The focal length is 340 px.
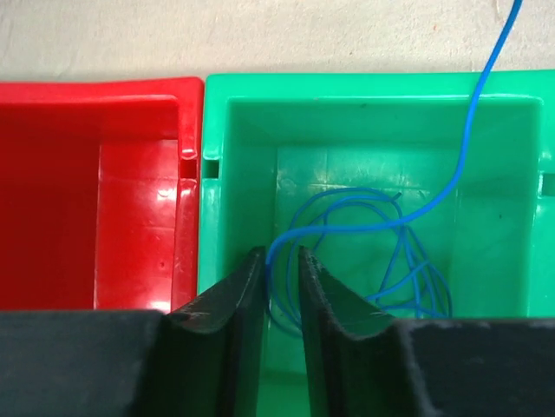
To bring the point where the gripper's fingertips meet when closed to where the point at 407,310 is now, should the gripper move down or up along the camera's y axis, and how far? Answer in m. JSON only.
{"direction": "down", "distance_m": 0.034}

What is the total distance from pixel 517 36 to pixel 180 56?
0.189 meters

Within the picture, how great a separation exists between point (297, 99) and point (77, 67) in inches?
7.57

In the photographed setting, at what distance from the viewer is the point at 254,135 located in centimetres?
14.8

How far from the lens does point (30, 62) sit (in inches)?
9.33

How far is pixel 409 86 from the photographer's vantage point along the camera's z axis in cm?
11.1

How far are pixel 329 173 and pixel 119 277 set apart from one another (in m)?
0.152

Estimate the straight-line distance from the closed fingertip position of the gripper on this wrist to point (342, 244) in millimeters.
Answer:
53

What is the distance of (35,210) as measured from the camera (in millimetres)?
195

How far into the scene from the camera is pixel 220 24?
0.678 feet

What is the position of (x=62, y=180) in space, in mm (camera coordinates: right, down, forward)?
(-139, -21, 210)

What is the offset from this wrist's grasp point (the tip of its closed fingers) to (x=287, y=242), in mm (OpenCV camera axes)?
(3, -2, 43)

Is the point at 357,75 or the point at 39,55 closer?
the point at 357,75

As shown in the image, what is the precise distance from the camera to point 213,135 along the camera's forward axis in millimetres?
123

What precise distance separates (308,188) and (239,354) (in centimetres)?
13.5

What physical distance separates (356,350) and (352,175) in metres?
0.150

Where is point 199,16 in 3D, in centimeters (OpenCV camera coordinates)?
(-5.3, -12.2, 20.9)

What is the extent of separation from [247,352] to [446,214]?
13.8cm

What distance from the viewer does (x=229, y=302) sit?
84 mm

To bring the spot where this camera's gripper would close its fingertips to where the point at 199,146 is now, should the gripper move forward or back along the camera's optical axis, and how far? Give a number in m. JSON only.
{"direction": "back", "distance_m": 0.023}

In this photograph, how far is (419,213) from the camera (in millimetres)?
178

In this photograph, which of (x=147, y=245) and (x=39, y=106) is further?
(x=147, y=245)

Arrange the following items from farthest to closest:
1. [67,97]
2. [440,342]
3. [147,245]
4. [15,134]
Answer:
[147,245] → [15,134] → [67,97] → [440,342]

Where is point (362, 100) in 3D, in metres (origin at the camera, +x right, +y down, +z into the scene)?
(0.026, -0.038, 0.114)

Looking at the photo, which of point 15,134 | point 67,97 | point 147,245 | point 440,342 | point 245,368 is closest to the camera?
point 440,342

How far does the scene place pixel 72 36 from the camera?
0.752 ft

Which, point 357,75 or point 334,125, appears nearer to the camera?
point 357,75
